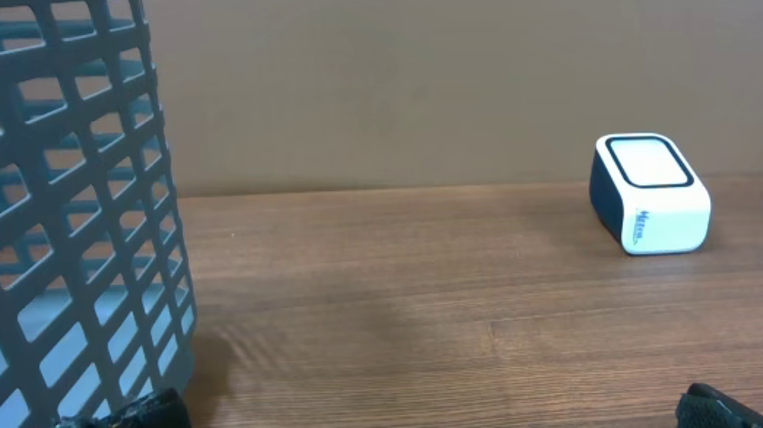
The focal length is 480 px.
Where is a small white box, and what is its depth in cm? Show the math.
Pixel: (649, 199)
Edges: (591, 193), (708, 193)
Apparent size = 708 - 591 = 117 px
True size ≈ 11.6 cm
Distance from the camera = focal length · true size / apparent size = 480 · 11.6 / 117 = 47.6 cm
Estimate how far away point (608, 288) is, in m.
0.43
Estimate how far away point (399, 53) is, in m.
0.55
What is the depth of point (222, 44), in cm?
53.3
